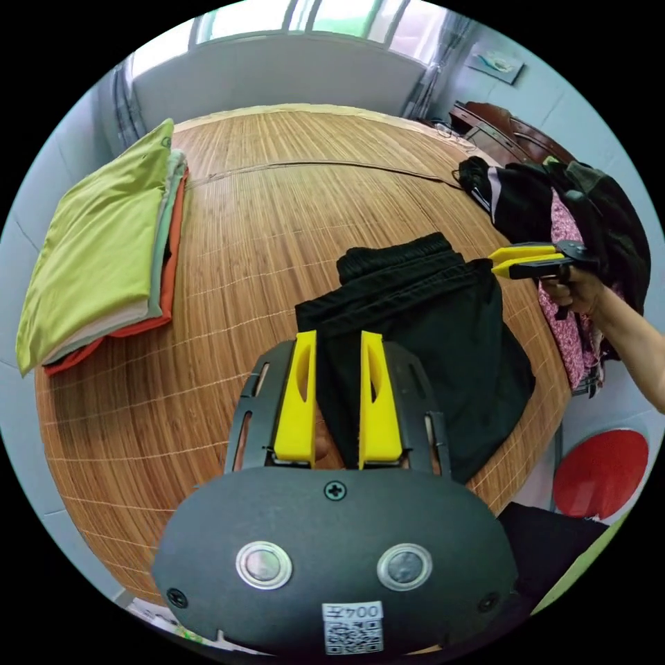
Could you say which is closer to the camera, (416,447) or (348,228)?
(416,447)

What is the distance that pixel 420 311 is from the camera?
25.5 cm

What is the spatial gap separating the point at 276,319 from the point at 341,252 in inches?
5.05

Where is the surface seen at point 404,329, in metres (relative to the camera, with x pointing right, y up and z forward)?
(0.089, 0.014, 0.247)

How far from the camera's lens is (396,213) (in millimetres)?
305

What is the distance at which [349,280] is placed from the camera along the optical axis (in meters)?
0.237

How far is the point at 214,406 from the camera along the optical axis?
0.173m

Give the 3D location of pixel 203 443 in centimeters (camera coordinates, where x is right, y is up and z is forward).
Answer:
(-13.8, -10.8, 15.8)

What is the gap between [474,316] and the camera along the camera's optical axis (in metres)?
0.274

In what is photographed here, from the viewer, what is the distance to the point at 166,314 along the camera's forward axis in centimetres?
17.6

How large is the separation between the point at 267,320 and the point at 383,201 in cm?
30.6

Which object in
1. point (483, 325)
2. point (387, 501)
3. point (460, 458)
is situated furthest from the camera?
point (483, 325)

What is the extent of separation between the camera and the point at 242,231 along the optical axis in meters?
0.234

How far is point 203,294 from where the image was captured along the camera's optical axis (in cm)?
20.1

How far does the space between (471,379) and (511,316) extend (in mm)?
202

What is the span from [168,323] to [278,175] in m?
0.321

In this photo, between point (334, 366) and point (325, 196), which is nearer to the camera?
point (334, 366)

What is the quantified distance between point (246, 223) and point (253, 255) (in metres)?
0.067

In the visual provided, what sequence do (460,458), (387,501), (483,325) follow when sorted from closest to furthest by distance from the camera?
(387,501) < (460,458) < (483,325)

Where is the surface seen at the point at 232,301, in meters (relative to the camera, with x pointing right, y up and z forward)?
(-0.120, 0.044, 0.206)

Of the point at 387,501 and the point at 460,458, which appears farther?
the point at 460,458

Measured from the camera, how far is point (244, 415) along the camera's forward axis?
72 mm

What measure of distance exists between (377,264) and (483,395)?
0.256 m
